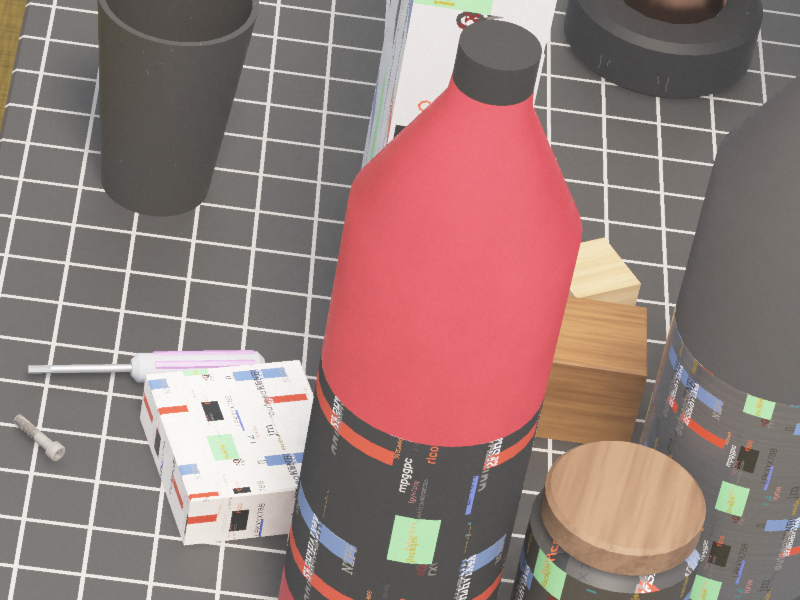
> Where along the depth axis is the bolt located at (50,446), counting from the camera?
1.44 meters.
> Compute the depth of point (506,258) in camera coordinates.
1.20 meters.
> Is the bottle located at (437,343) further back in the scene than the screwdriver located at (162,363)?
No.
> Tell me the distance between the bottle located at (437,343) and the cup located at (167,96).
0.34 meters.
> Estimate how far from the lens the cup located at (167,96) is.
1.52 meters.
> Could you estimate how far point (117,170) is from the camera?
1.56 meters.
